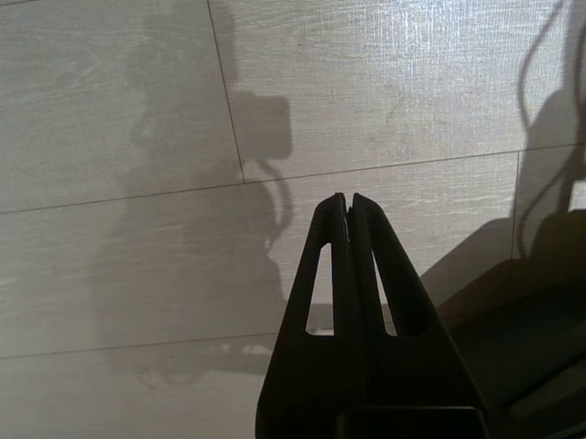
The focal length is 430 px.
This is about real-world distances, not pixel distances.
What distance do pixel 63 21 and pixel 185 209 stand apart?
8.18 inches

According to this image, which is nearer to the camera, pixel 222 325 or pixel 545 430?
pixel 545 430

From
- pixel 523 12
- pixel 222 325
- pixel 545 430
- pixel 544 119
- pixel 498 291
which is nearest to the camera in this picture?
pixel 545 430

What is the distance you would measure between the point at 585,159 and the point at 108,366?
0.619 m

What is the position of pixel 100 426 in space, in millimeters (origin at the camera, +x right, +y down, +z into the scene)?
(-276, 299, 615)

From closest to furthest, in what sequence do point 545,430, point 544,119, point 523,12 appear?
1. point 545,430
2. point 523,12
3. point 544,119

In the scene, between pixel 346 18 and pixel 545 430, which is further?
pixel 346 18

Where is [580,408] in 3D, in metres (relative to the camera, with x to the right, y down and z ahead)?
(0.186, 0.122, 0.262)

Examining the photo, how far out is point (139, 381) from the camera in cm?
57.4

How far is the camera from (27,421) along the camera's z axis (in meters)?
0.617

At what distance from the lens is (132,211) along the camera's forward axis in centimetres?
47.3

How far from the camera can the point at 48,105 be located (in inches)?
17.02

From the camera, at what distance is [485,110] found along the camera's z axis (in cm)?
40.8

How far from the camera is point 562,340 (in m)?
0.307

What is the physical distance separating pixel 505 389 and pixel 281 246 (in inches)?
10.21

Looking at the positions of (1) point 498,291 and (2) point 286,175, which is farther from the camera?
(1) point 498,291

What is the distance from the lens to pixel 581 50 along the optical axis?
0.381 meters

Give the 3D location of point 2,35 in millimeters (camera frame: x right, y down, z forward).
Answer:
(-270, -172, 409)

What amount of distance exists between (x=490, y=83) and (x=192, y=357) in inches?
18.49

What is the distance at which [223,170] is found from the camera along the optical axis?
0.448 metres

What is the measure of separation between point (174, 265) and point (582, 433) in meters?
0.408

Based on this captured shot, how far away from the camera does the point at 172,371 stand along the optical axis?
564mm

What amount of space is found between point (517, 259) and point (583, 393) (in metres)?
0.223
